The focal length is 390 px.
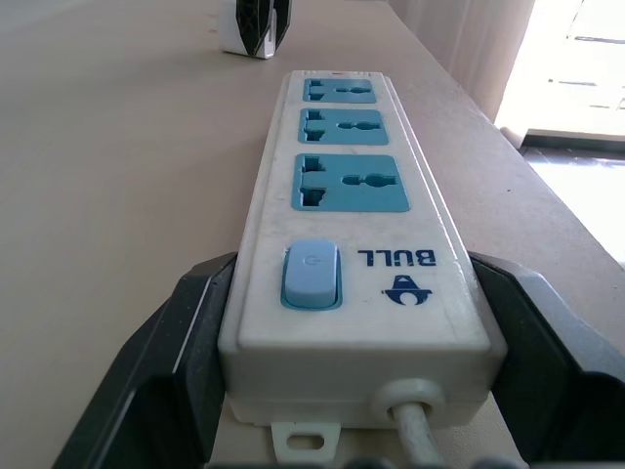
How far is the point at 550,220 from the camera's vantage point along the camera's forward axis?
6.60 inches

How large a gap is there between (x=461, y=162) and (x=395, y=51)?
0.201 meters

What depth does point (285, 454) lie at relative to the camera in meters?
0.086

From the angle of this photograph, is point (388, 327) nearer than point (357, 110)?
Yes

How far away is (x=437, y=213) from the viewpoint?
0.106 meters

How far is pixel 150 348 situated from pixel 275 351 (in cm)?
2.2

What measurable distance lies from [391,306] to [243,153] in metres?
0.133

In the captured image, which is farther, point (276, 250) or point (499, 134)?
point (499, 134)

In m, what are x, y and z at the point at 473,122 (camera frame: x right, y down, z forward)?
(0.103, -0.073, 0.245)

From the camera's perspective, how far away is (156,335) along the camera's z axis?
65 mm

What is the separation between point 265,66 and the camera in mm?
288

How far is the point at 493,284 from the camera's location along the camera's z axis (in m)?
0.082

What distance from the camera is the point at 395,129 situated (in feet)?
0.494

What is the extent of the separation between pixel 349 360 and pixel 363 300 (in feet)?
0.042

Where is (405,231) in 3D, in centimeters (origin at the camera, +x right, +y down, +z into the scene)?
(2.4, -0.1, 9.9)

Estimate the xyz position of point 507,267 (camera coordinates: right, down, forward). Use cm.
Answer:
(4.2, 0.7, 8.3)

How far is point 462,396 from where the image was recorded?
80mm

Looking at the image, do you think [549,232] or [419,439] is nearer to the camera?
[419,439]

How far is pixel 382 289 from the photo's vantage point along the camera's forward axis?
83 millimetres

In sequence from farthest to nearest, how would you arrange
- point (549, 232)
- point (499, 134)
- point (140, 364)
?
point (499, 134) > point (549, 232) > point (140, 364)

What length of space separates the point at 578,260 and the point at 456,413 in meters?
0.101

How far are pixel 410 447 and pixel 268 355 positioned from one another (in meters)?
0.033

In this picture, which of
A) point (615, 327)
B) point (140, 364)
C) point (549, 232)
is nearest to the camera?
point (140, 364)
